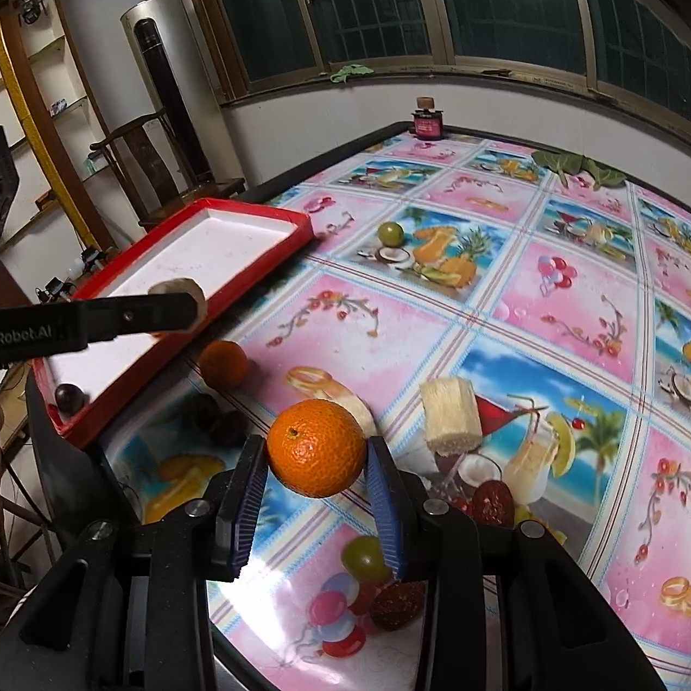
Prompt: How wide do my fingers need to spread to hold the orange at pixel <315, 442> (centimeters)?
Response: 3.4 centimeters

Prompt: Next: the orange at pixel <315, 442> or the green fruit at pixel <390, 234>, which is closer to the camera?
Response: the orange

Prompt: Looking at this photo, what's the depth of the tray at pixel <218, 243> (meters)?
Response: 0.363 meters

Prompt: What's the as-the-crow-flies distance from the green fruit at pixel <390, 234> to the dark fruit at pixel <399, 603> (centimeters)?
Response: 28.8 centimeters

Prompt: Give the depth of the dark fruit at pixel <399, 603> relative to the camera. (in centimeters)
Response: 11.2 centimeters

